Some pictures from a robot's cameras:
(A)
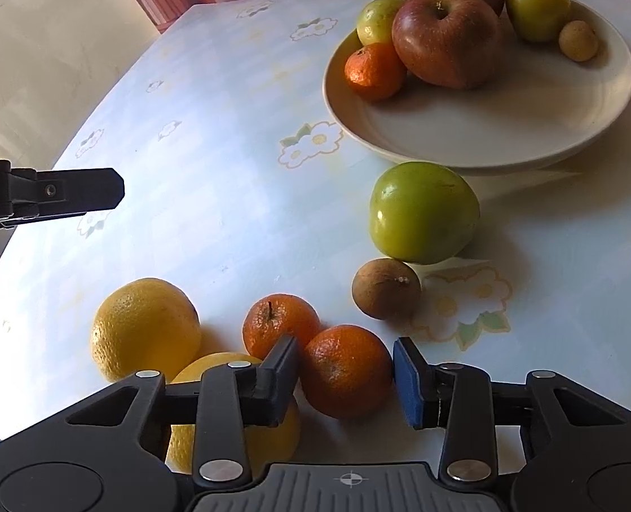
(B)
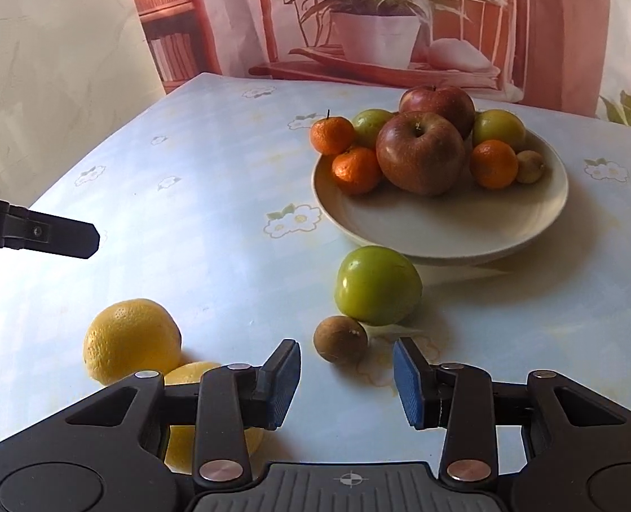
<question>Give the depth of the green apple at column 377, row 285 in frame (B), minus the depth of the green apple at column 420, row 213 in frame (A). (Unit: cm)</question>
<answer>5.7</answer>
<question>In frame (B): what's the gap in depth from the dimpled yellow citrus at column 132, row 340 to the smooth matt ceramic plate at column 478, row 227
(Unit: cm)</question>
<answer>6.7</answer>
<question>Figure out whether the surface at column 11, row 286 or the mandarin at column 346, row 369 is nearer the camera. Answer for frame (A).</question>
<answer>mandarin at column 346, row 369</answer>
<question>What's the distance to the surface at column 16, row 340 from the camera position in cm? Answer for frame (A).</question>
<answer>30.6</answer>
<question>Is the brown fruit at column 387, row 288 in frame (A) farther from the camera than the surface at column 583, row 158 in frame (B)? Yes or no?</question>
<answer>no</answer>
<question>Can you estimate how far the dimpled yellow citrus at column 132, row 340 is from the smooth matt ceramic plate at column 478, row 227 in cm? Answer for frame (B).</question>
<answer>23.6</answer>
